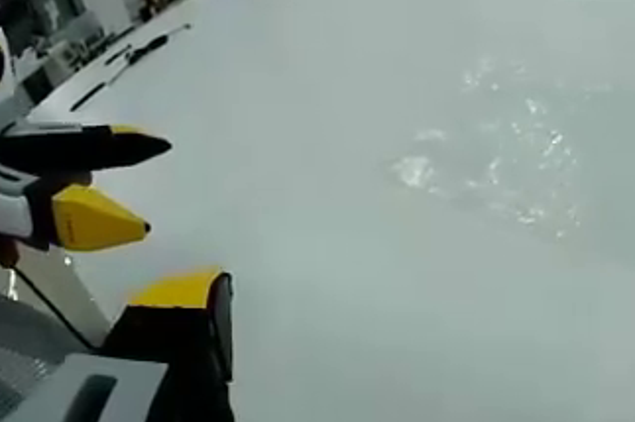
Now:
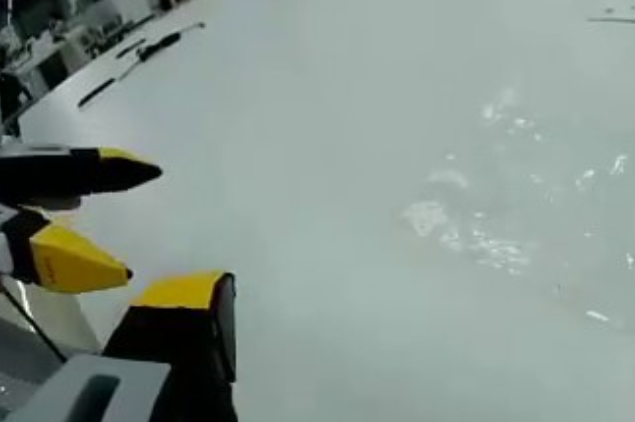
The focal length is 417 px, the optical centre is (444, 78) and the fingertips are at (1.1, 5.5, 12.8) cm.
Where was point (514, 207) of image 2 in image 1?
[494, 160]
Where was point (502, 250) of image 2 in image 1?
[485, 197]
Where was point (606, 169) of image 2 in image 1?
[579, 126]
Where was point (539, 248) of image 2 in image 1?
[520, 196]
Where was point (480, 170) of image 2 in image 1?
[461, 129]
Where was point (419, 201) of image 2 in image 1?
[407, 157]
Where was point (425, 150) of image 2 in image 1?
[410, 116]
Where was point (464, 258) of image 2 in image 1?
[451, 207]
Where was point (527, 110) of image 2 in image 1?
[503, 77]
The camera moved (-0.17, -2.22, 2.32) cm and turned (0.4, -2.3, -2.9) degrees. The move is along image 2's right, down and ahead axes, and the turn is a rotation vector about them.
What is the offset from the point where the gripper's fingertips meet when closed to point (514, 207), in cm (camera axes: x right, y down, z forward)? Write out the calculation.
Same point in image 1: (494, 160)
Lens distortion: too large to triangulate
Depth by eye ≈ 26.9 cm
Right of the camera ≈ 4.7 cm
Down from the camera ≈ 8.7 cm
Offset = (right, down, depth) − fingertips = (4.7, 8.7, 26.9) − (1.1, 5.5, 12.8) = (3.6, 3.2, 14.1) cm
Between the fingers? no
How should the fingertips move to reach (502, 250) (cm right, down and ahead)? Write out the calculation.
Same point in image 1: (485, 197)
Lens distortion: too large to triangulate
Depth by eye ≈ 23.9 cm
Right of the camera ≈ 3.6 cm
Down from the camera ≈ 10.6 cm
Offset = (right, down, depth) − fingertips = (3.6, 10.6, 23.9) − (1.1, 5.5, 12.8) = (2.5, 5.1, 11.1) cm
Between the fingers? no
